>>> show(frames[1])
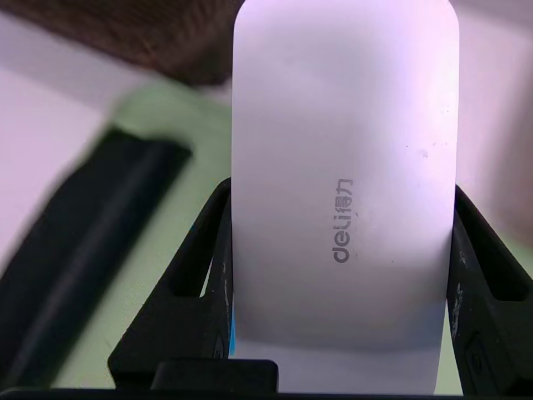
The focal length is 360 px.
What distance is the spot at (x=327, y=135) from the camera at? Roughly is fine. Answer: Maybe 100 millimeters.
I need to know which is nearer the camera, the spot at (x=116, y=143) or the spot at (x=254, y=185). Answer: Looks like the spot at (x=254, y=185).
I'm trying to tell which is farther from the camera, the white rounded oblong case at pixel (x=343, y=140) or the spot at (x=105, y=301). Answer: It would be the spot at (x=105, y=301).
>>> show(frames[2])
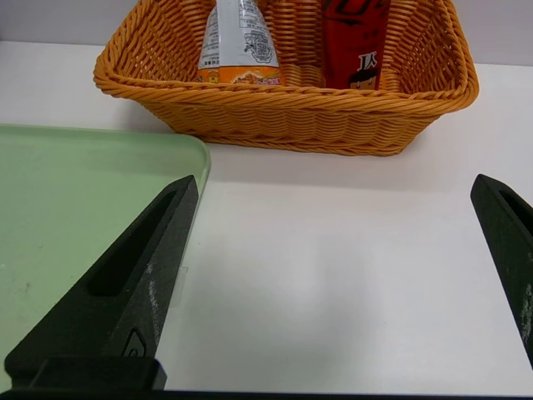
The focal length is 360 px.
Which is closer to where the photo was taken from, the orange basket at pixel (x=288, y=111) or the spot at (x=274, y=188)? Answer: It looks like the orange basket at pixel (x=288, y=111) is nearer.
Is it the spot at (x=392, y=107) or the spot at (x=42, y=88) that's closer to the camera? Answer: The spot at (x=392, y=107) sits closer.
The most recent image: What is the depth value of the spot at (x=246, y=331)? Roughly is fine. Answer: It's about 244 millimeters away.
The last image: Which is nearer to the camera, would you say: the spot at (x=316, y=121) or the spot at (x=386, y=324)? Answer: It looks like the spot at (x=386, y=324) is nearer.
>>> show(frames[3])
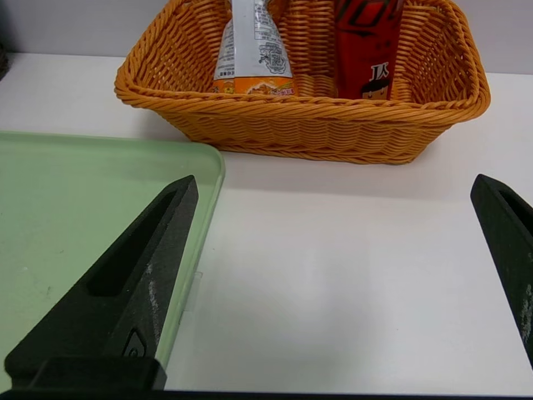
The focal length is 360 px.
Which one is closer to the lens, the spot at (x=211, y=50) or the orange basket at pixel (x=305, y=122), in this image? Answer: Looks like the orange basket at pixel (x=305, y=122).
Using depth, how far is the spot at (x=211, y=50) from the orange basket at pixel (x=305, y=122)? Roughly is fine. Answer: 193 millimeters
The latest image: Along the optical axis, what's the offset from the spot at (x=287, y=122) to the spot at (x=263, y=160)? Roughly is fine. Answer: Approximately 66 millimeters.
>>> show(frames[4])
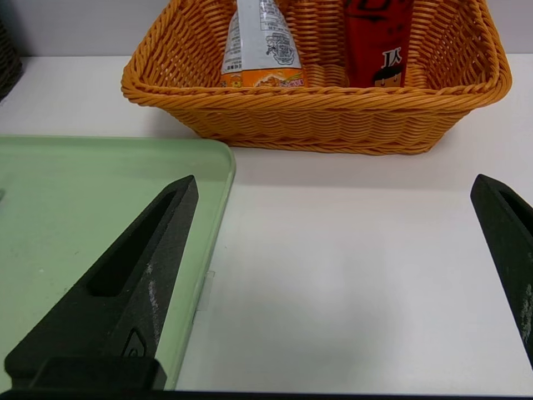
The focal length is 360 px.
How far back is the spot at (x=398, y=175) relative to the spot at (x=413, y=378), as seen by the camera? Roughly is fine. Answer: Close to 99 millimeters.
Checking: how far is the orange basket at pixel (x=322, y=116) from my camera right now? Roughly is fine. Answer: The depth is 275 millimeters.
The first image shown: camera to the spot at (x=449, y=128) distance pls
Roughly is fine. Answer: I'd estimate 97 millimeters.
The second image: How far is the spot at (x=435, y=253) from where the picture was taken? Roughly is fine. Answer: Approximately 270 millimeters.
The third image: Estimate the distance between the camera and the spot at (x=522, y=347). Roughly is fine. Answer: It's roughly 223 millimeters from the lens.
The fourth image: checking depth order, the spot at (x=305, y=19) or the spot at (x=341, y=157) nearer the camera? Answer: The nearer one is the spot at (x=341, y=157).
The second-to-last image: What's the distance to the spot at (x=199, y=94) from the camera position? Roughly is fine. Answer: The camera is 275 millimeters from the spot at (x=199, y=94).
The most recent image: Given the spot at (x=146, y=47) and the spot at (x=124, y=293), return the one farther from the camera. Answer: That's the spot at (x=146, y=47).
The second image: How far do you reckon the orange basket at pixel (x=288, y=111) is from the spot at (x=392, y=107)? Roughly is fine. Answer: It comes to 79 millimeters.
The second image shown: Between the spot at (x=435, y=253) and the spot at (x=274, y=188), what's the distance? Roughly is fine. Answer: Close to 143 millimeters.
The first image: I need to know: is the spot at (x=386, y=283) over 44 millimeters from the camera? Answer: Yes
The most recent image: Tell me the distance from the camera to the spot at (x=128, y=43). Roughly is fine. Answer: That's 471 millimeters.
